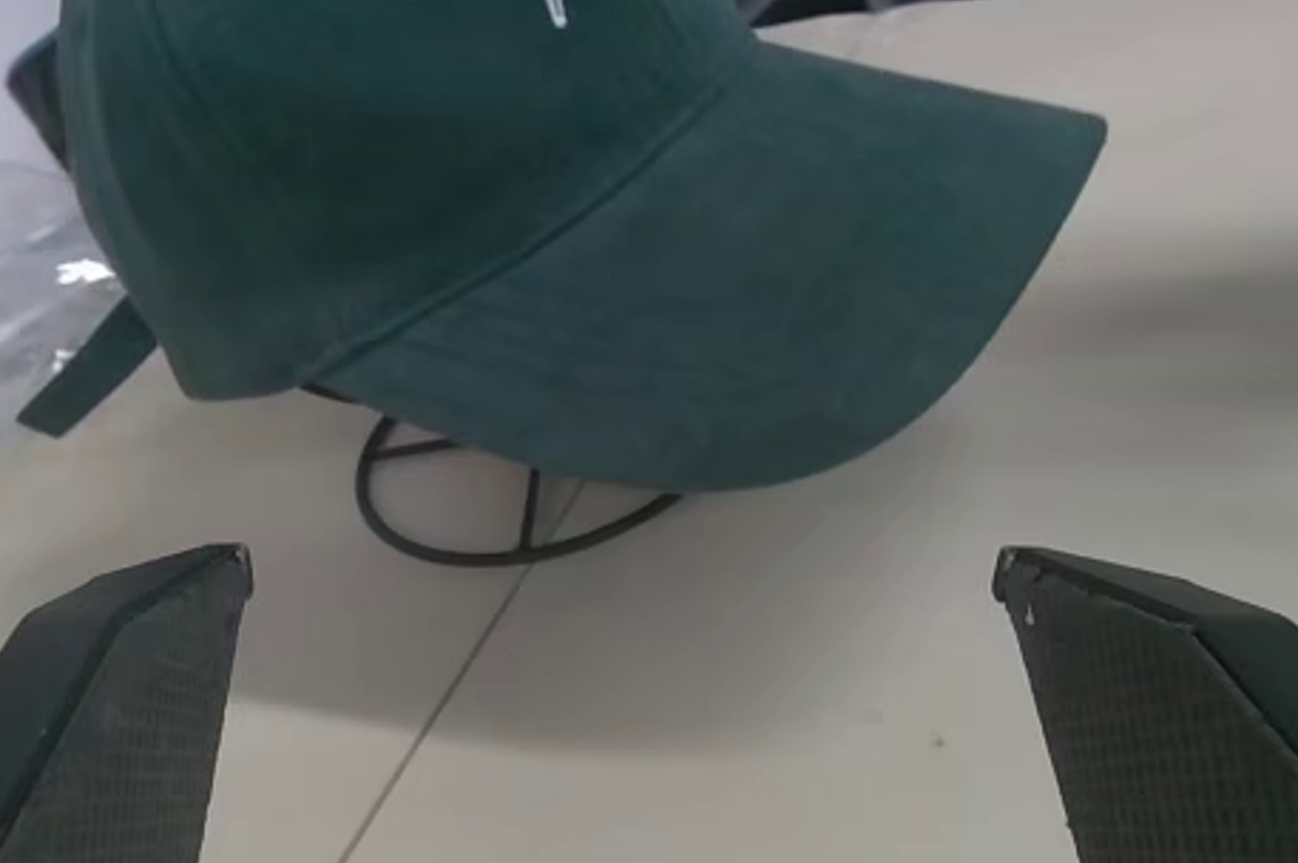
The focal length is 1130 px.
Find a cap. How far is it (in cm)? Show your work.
Location: (435, 134)
Endpoints: (64, 27), (1050, 238)
Apparent span = √((1050 − 64)² + (238 − 27)²) = 1008 px
Physical span ≈ 23.1 cm
Distance = focal length × physical span ÷ apparent span = 1130 × 23.1 ÷ 1008 = 25.9 cm
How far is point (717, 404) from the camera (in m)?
0.25
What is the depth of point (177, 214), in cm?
25.3
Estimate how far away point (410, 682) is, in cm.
29.2
